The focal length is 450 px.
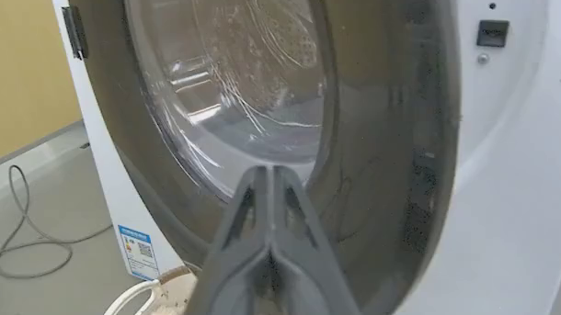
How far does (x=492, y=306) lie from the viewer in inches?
18.97

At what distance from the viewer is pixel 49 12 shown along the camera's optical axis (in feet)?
3.664

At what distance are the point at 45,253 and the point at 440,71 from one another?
0.930m

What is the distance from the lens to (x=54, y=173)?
1.199 m

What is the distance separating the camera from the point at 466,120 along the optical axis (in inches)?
16.54

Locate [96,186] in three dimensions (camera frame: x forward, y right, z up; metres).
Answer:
(1.117, -0.466, -0.076)

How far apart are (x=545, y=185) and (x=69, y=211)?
967mm

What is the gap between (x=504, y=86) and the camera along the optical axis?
0.389 meters

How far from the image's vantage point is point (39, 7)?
42.76 inches

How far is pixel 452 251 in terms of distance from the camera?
0.469 meters

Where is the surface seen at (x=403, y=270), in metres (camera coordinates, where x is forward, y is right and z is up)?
(0.239, 0.065, -0.060)

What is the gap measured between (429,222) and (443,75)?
0.073 metres

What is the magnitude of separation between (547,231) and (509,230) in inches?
1.23

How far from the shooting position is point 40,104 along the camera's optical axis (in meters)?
1.155

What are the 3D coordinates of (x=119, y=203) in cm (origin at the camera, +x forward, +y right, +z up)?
(69.6, -25.4, -7.4)

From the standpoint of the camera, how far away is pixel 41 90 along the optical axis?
114.7 cm

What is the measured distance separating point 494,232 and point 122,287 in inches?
25.08

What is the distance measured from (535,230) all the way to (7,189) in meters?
1.177
